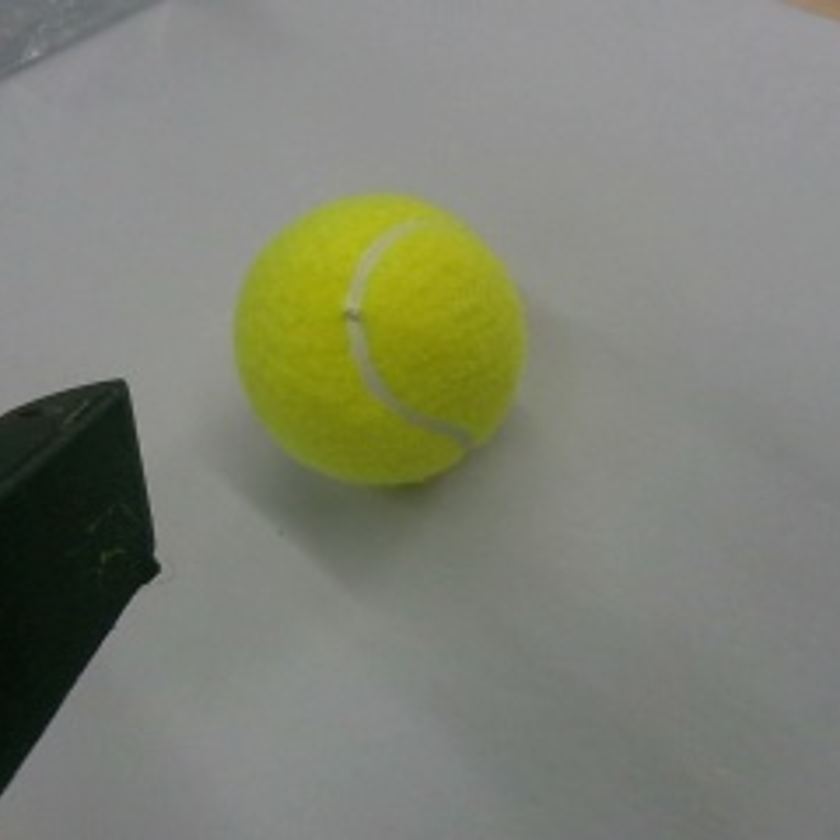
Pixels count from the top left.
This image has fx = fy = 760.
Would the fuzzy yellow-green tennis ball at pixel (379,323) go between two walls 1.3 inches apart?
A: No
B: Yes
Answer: A: No
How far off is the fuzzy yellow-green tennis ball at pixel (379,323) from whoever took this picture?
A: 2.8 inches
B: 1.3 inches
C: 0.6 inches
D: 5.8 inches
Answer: D: 5.8 inches
